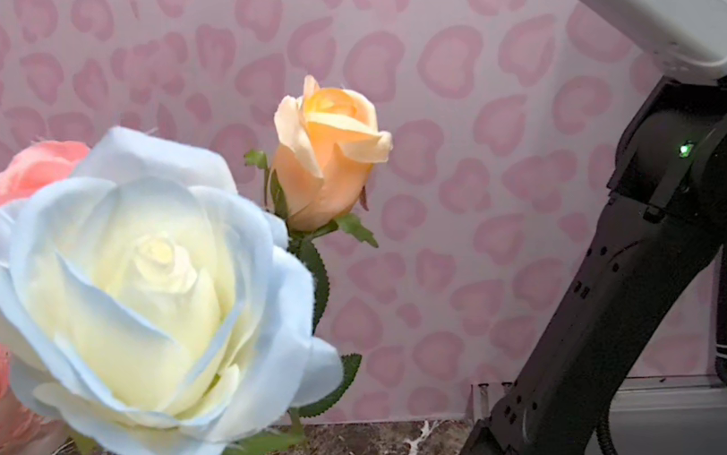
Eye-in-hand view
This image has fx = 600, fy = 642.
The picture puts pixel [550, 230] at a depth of 30.5 inches.
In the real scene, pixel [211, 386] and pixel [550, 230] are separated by 27.5 inches, point to point.
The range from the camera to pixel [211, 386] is 4.8 inches.
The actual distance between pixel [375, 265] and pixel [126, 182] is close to 26.8 inches.
